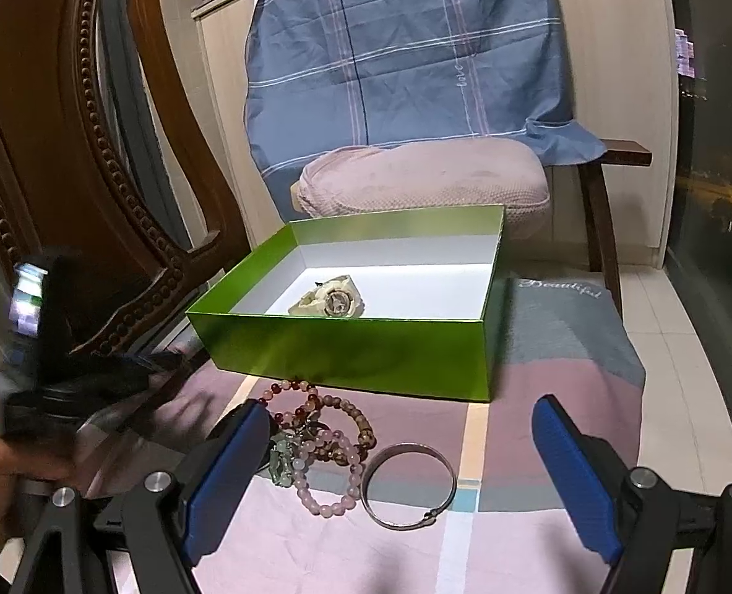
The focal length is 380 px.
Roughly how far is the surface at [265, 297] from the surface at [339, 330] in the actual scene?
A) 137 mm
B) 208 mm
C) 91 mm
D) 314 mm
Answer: B) 208 mm
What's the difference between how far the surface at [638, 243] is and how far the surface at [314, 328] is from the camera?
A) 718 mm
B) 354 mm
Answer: A) 718 mm
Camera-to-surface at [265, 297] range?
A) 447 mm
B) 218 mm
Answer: A) 447 mm
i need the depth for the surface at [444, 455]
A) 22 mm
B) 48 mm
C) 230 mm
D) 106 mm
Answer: C) 230 mm
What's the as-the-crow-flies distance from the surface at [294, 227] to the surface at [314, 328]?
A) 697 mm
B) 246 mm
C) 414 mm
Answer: B) 246 mm
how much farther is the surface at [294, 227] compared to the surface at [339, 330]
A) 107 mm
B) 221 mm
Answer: B) 221 mm
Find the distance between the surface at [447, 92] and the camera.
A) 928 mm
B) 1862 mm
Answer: A) 928 mm
